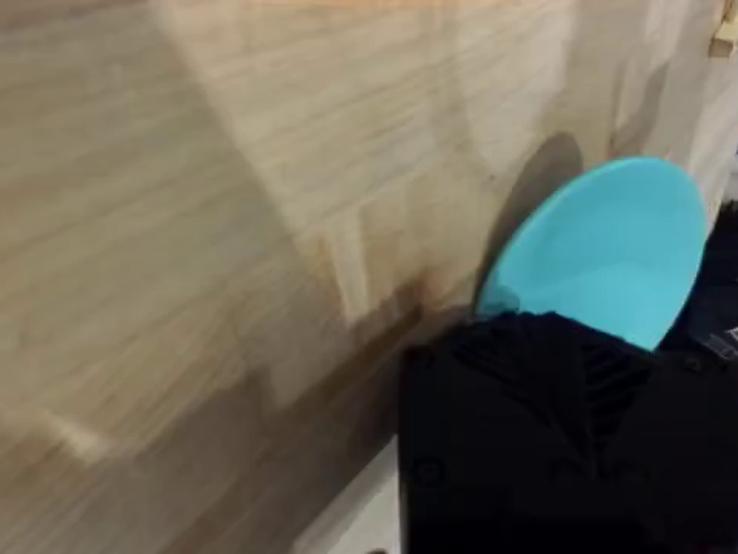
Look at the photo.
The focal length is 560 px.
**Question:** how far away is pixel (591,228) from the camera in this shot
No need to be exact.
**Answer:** The depth is 19 cm.

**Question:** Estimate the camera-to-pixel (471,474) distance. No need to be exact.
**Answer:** Maybe 12 cm.

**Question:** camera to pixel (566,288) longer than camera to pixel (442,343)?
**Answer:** Yes

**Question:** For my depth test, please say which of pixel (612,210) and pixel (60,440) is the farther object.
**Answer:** Pixel (612,210), by depth.

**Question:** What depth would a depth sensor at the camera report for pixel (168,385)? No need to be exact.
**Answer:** The depth is 10 cm.

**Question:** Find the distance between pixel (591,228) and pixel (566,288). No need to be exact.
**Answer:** Close to 2 cm.

